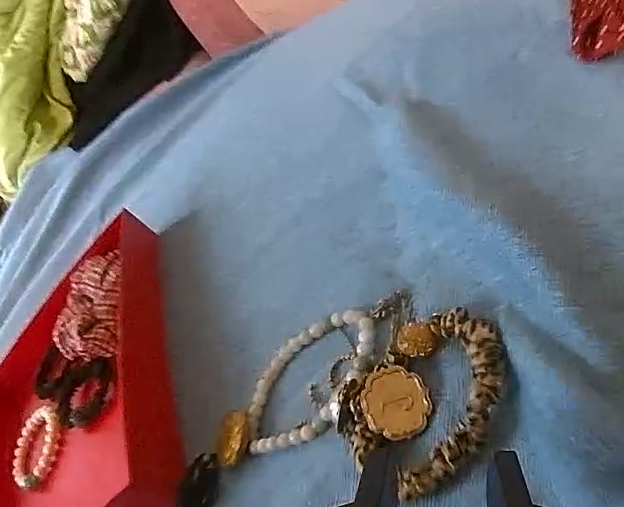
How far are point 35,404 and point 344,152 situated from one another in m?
0.325

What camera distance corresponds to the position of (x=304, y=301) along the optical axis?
0.791 ft

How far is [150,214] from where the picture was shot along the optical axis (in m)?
0.441

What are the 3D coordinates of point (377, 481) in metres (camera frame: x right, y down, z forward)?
(0.012, 0.047, 0.102)

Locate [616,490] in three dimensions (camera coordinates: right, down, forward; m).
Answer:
(0.077, 0.061, 0.110)

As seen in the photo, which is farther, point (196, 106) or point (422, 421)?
point (196, 106)

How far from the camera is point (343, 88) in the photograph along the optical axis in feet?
1.120

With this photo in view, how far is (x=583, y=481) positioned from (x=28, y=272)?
62.9cm

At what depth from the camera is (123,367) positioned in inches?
9.97

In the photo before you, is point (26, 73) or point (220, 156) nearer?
point (220, 156)

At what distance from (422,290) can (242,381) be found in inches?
3.78

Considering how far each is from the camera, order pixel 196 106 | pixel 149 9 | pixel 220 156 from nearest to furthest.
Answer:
1. pixel 220 156
2. pixel 196 106
3. pixel 149 9

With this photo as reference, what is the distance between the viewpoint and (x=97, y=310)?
33.2 centimetres

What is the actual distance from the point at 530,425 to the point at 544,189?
0.305 feet

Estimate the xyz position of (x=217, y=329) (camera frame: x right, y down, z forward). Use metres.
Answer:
(-0.050, 0.038, 0.276)

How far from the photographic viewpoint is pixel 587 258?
15.8 cm

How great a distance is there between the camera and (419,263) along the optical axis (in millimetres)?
207

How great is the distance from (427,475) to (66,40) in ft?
2.425

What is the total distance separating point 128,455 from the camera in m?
0.209

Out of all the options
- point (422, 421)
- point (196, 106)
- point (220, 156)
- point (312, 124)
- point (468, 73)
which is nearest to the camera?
point (422, 421)

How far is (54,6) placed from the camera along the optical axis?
2.112ft

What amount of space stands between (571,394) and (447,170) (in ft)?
0.390

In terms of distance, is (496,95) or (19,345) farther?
(19,345)
